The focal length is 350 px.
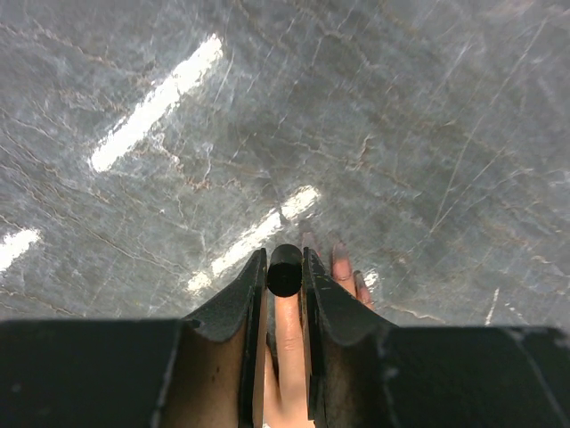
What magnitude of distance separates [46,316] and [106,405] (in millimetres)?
242

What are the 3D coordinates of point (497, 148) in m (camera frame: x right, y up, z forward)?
(0.122, 0.039, 0.204)

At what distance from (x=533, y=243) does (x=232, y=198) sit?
20.4 centimetres

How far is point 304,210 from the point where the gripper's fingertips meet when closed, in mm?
63

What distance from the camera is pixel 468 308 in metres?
0.253

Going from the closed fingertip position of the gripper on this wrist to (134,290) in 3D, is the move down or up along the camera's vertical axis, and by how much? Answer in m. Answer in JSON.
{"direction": "down", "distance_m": 0.029}

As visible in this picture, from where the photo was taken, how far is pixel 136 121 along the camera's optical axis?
17.8cm

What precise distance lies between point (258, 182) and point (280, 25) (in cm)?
8.0

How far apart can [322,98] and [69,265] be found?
0.177 m

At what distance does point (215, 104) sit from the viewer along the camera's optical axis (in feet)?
0.587

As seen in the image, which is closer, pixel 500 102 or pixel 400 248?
pixel 500 102

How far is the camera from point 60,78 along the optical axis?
0.167 m

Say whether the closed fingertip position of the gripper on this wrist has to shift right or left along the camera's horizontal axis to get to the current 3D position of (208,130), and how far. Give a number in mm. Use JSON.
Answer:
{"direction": "left", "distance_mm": 41}

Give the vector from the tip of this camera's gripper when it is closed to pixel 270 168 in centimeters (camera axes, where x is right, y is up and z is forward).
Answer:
(-0.9, 4.4, 4.6)

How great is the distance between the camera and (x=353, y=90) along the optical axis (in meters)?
0.183

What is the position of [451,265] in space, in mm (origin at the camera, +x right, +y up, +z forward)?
(110, -34, 235)

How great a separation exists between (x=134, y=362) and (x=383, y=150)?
18.6 cm

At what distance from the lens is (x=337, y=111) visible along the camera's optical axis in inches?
7.34

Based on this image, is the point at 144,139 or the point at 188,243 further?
the point at 188,243

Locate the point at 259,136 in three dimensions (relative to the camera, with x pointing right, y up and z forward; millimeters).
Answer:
(-16, 42, 188)

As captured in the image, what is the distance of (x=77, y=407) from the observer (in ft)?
0.097

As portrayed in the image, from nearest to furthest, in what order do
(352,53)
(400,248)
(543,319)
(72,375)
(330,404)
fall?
(72,375) < (330,404) < (352,53) < (400,248) < (543,319)

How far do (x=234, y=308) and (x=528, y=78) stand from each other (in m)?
0.202

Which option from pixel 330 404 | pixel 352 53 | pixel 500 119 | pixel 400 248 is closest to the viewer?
pixel 330 404

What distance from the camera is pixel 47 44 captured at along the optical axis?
16.0 centimetres

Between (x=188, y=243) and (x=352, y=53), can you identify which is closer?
(x=352, y=53)

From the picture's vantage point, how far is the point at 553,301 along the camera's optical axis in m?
0.259
